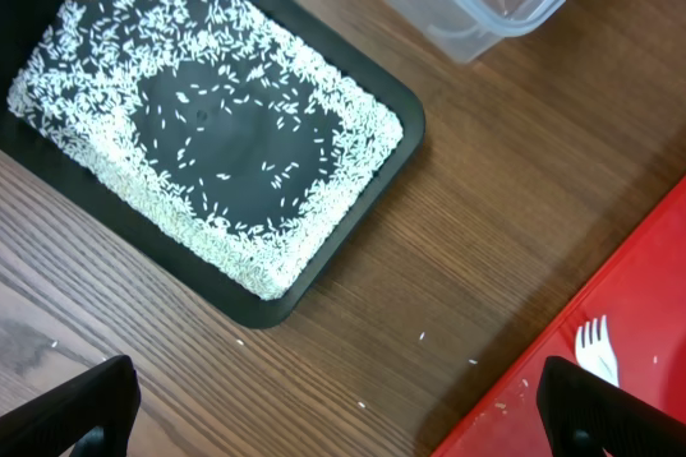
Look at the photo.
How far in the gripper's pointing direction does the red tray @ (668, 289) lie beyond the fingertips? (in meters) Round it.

0.18m

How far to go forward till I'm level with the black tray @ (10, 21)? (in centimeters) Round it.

24cm

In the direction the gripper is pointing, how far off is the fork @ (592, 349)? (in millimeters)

167mm

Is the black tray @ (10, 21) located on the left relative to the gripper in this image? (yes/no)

yes

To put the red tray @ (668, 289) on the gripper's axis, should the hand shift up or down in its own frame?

down

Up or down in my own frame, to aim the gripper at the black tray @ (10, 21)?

up

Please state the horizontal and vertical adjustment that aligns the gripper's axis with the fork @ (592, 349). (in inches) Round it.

right by 7in and down by 6in

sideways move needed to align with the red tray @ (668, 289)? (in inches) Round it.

right by 10in

